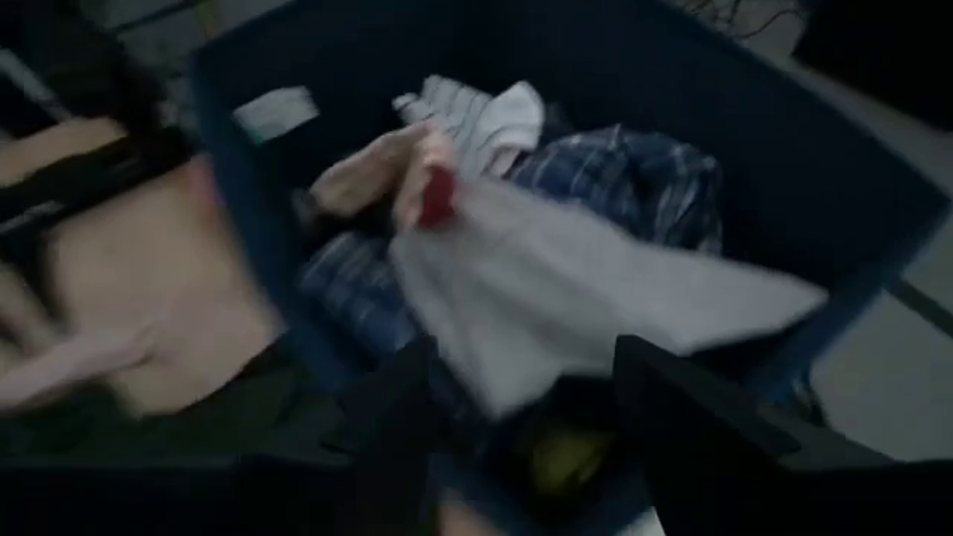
Input: If the end effector travels 20 in straight along where it's pointed, does it stop short of the white garment at 492,125? Reply YES or NO.
Output: NO
Input: Tell me whether the hand should shift up or down, as the wrist camera sees it, to point at the white garment at 492,125.
Output: up
